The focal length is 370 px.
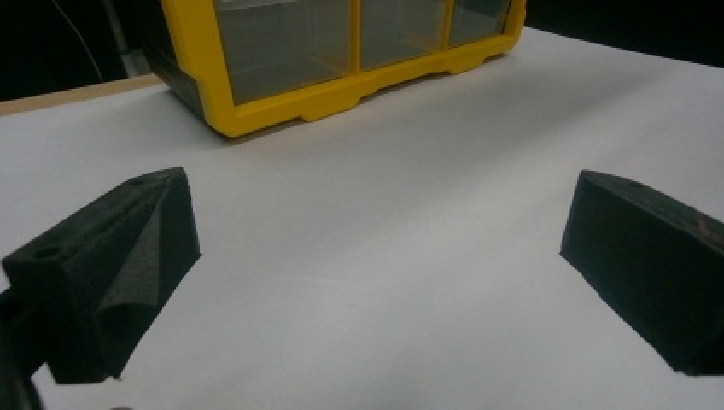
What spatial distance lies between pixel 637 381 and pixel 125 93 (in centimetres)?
44.3

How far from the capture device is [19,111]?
0.32m

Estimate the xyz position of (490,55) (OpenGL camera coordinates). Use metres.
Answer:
(0.156, 0.181, -0.446)

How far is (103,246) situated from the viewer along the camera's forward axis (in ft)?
0.20

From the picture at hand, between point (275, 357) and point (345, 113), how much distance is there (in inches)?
9.19

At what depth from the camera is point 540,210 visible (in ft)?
0.76

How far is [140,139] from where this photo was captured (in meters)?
0.29

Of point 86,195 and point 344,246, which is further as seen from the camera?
point 86,195

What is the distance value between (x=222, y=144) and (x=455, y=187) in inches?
7.01

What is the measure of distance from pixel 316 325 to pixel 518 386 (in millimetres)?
86

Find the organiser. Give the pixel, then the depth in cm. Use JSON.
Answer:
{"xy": [340, 50], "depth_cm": 31.2}

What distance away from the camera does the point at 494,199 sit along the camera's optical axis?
241mm

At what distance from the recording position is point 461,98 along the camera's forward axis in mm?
369

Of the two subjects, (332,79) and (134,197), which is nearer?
(134,197)

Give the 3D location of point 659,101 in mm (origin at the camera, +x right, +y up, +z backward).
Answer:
(307, 107, -379)

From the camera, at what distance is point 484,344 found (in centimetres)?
16.0

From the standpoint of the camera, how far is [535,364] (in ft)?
0.50

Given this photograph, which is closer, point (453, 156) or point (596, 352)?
point (596, 352)
